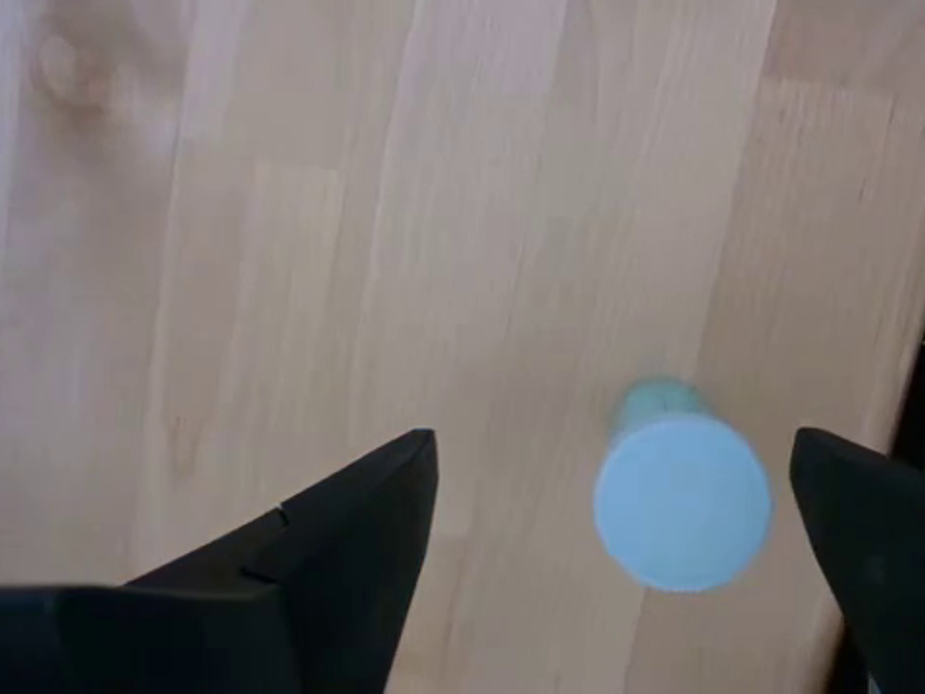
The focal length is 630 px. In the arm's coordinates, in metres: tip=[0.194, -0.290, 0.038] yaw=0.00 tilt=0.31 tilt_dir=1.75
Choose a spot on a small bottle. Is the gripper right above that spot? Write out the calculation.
Small bottle: at (679, 504)
Going straight down, the gripper lands at: (610, 462)
Offset right in the picture ~ 0.010 m
Offset up in the picture ~ -0.003 m
Picture right, in the arm's axes = (cos(yaw), sin(yaw)) = (cos(0.00), sin(0.00)) = (1.000, 0.000)
Picture up, in the arm's axes = (-sin(yaw), cos(yaw)) = (0.000, 1.000)
Move = offset right * picture right + offset up * picture up = 0.010 * (1.000, 0.000) + (-0.003) * (0.000, 1.000) = (0.010, -0.003) m
New position = tip + move = (0.194, -0.290) + (0.010, -0.003) = (0.204, -0.293) m
Distance to move = sqrt(0.010**2 + (-0.003)**2) = 0.010 m
Lined up (within 0.02 m)? 0.010 < 0.02, so yes
